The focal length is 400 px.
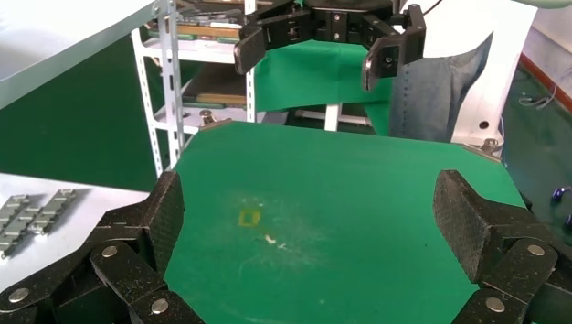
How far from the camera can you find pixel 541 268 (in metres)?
0.099

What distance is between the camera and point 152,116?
4.651 ft

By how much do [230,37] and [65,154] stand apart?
1017mm

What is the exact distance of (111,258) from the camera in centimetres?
10.4

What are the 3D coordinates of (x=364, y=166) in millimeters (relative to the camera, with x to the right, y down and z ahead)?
(131, 7, 674)

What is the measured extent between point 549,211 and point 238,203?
1.696 metres

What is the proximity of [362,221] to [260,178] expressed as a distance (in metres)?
0.169

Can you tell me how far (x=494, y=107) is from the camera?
1.620m

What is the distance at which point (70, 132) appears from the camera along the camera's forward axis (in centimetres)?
194.6

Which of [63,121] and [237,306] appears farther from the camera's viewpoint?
[63,121]

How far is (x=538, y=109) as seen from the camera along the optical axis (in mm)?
2533

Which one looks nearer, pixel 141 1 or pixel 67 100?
pixel 141 1

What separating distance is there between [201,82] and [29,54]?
129.7 centimetres

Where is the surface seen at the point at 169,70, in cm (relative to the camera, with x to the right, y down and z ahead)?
(-17.8, -14.0, 60.1)

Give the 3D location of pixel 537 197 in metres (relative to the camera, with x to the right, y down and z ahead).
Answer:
(1.145, 0.160, 1.817)

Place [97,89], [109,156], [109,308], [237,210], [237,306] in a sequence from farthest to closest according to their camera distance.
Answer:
[97,89] → [109,156] → [237,210] → [237,306] → [109,308]

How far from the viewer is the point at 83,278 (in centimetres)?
10.5

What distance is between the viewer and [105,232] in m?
0.117

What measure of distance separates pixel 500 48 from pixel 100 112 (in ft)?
6.301

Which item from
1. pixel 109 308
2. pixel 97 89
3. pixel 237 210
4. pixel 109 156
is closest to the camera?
pixel 109 308

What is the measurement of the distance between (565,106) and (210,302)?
9.231ft

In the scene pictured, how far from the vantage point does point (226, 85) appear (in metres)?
1.628

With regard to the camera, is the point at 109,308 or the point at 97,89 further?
the point at 97,89
